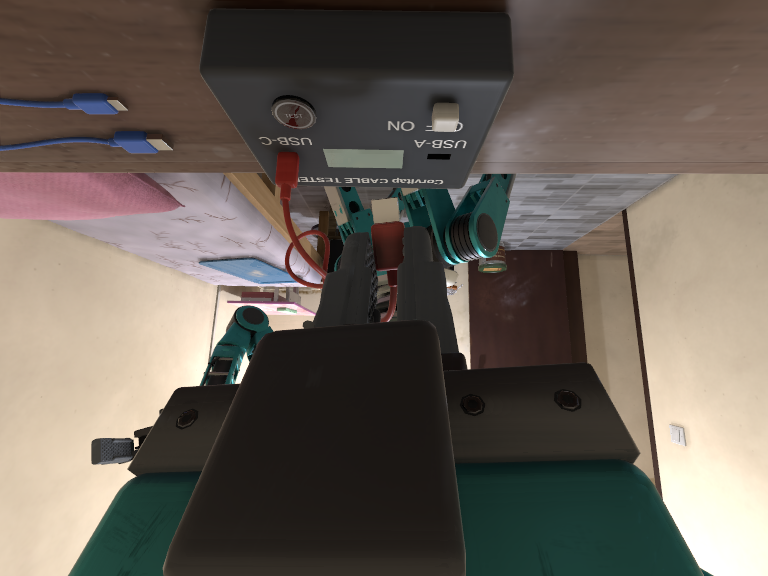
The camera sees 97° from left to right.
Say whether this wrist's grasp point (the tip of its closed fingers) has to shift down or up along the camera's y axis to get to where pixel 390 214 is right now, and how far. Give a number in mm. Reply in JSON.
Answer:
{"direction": "up", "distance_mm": 18}

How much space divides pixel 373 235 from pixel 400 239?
0.013 m

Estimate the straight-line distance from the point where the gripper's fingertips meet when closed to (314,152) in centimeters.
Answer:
7.9

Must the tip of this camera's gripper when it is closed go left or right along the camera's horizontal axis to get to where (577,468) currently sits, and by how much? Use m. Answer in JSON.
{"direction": "right", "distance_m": 0.028}

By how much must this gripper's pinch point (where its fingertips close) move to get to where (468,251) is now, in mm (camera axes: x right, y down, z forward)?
(137, -45, 402)

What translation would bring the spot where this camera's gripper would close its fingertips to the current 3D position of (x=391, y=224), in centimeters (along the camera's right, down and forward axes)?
(0.1, -1.4, -0.4)

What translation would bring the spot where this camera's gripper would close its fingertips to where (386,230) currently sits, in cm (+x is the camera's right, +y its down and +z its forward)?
(-0.2, -1.1, -0.4)

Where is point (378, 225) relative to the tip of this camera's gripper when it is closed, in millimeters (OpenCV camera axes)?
(-5, -13, -3)

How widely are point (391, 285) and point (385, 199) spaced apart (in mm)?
40

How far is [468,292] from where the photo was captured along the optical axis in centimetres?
293.0

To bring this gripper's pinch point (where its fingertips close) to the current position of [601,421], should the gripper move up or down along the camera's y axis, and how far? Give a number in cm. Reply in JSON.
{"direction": "down", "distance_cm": 3.9}

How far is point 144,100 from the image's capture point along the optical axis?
0.653 ft

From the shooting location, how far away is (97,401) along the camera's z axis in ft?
4.589

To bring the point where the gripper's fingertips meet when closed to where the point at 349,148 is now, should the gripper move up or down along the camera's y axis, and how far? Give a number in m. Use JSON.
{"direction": "up", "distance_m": 0.061}

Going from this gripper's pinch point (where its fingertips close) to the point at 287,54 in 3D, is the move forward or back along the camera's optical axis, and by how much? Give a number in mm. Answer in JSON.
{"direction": "back", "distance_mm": 20}

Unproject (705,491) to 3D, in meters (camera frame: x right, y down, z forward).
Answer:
(1.463, 0.926, 1.535)

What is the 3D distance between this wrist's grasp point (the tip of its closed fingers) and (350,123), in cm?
6.8

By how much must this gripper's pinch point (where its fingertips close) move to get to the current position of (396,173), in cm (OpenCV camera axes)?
(0.5, -5.5, 5.0)

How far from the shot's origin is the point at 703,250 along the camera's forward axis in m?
1.566

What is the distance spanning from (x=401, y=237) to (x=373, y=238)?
0.042 feet
